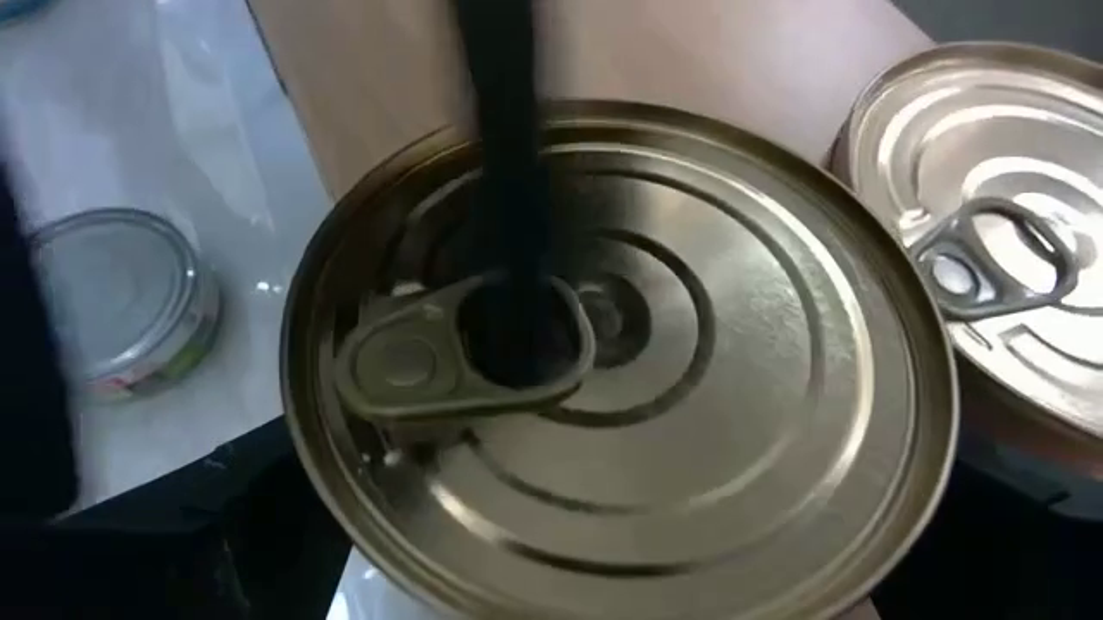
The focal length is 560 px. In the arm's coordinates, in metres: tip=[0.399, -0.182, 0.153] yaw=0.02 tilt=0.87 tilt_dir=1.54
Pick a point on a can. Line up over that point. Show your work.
Can: at (128, 283)
Where the gripper would land: (606, 406)
Gap right in the image ≈ -0.192 m
Gap up in the image ≈ 0.093 m
Image right, in the arm's axes = (cos(yaw), sin(yaw)) = (cos(0.02), sin(0.02)) = (1.000, 0.020)
Image up, in the arm's axes = (-sin(yaw), cos(yaw)) = (-0.020, 1.000)
Move = gap right * image right + gap up * image up = -0.192 * (1.000, 0.020) + 0.093 * (-0.020, 1.000) = (-0.194, 0.089) m
Target = tip + move = (0.399, -0.182) + (-0.194, 0.089) = (0.205, -0.093) m
Length of the move = sqrt((-0.194)^2 + 0.089^2) = 0.213 m
Lined up before the move (within 0.02 m)? 0.213 >= 0.02, so no
